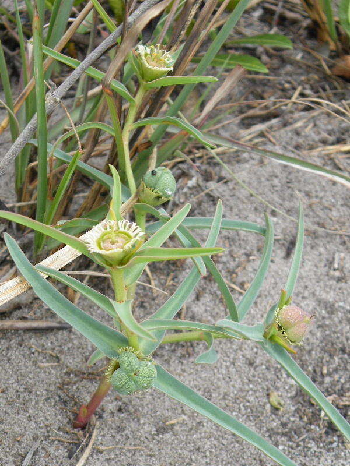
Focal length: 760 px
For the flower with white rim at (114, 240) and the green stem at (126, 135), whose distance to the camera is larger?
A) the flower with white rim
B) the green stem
B
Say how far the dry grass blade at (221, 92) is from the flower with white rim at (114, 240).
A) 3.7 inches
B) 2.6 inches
A
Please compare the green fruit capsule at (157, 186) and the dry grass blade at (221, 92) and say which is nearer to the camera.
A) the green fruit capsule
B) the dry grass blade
A
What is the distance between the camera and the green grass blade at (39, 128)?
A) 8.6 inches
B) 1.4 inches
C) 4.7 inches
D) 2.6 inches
A
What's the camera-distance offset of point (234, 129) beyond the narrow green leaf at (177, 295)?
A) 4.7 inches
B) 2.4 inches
A
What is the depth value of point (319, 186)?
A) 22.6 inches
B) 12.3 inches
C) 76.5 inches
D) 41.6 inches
B
